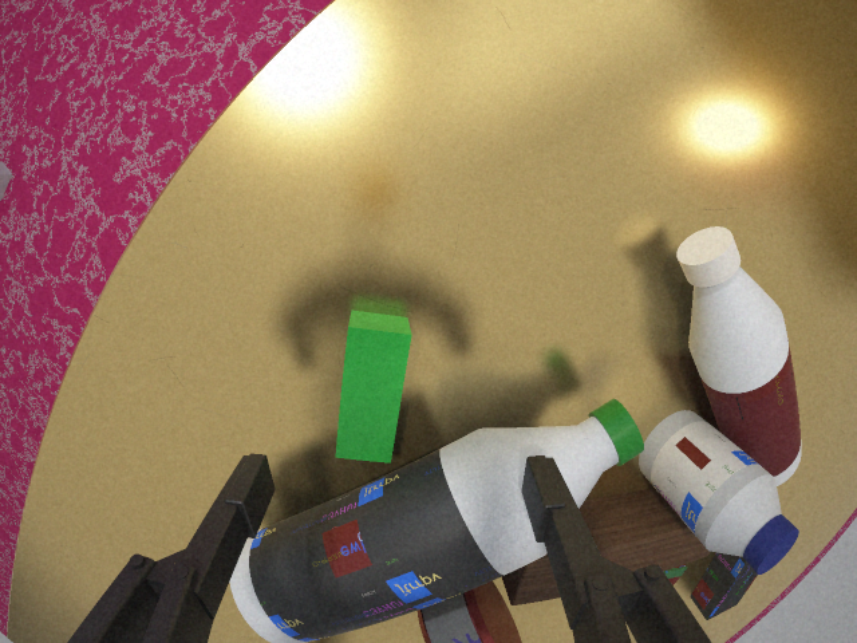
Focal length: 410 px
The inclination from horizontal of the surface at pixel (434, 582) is 6°.
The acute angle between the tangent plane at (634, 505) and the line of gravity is 0°.
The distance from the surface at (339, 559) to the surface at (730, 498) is 187 mm.
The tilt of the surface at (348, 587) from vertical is 62°.
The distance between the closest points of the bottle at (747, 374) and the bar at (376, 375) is 126 mm.
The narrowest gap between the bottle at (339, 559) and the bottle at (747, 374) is 53 mm.
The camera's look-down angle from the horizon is 71°.
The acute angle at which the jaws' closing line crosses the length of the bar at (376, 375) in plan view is 80°.
